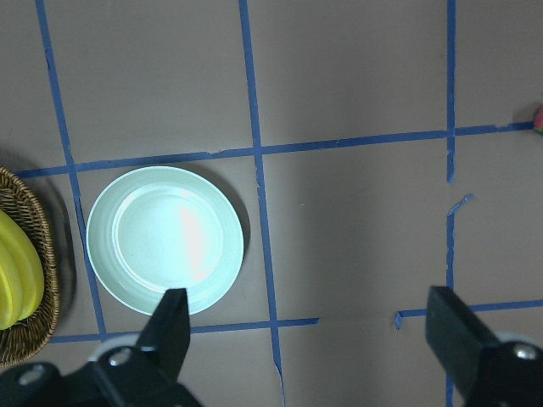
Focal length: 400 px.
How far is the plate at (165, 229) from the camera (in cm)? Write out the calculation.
Physical span ≈ 19.6 cm
Opposite edges: (86, 240), (243, 240)
Span in pixels = 243 - 86 = 157 px
Distance = focal length * physical span / span in pixels = 400 * 19.6 / 157 = 49.9 cm
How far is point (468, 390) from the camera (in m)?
0.10
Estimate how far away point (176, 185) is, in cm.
49.4
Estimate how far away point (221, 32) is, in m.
0.47
